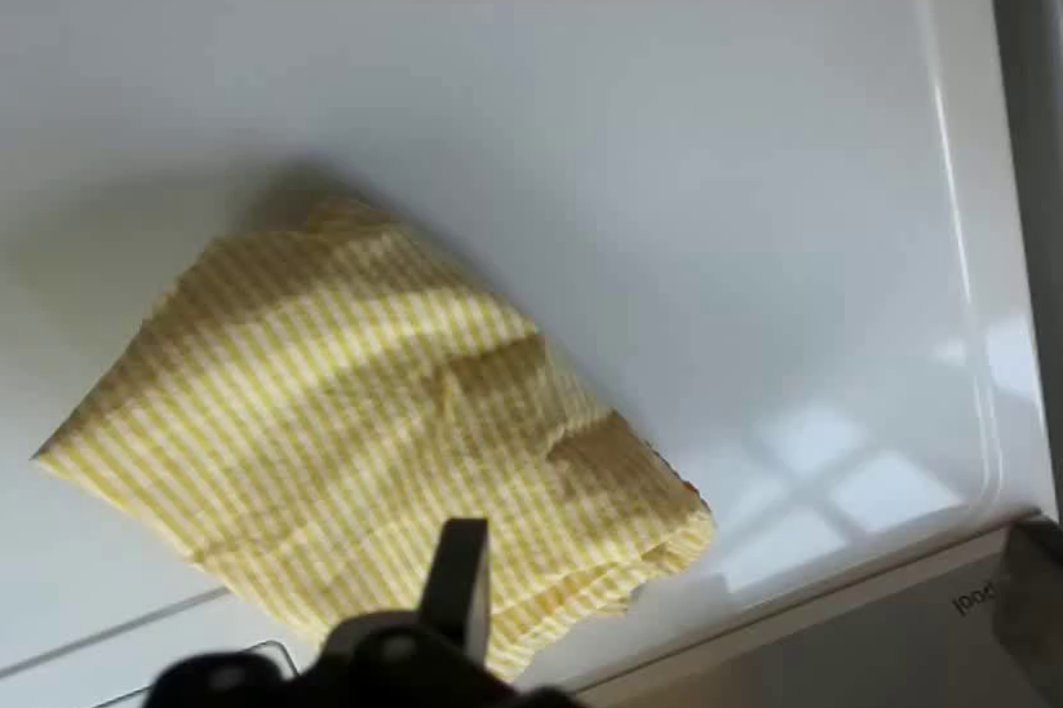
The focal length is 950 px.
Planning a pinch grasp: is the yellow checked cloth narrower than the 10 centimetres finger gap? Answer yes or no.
no
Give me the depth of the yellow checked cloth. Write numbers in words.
forty-one centimetres
